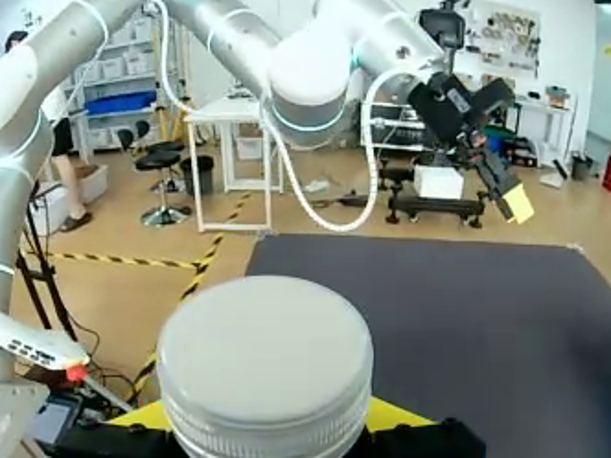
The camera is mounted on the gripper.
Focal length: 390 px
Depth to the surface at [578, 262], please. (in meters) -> Estimated at 0.646 m.
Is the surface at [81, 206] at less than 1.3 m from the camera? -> No
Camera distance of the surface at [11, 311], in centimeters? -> The depth is 160.5 cm.
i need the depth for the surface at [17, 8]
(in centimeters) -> It's about 332.8 cm away.
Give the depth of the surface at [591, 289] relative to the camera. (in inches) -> It's 22.1 in away.
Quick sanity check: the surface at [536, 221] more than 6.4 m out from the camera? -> No
